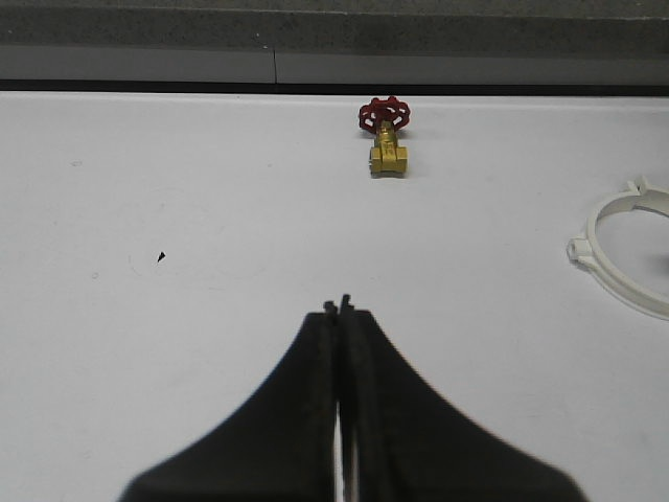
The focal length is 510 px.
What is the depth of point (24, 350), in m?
0.364
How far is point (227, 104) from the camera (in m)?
0.556
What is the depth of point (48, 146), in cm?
50.4
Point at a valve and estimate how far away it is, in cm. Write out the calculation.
Location: (382, 117)
Endpoints: (384, 99), (384, 176)
Apparent size = 176 − 99 = 77 px
Actual size ≈ 7.3 cm
Depth = focal length × actual size ÷ apparent size = 510 × 7.3 ÷ 77 = 48.4 cm
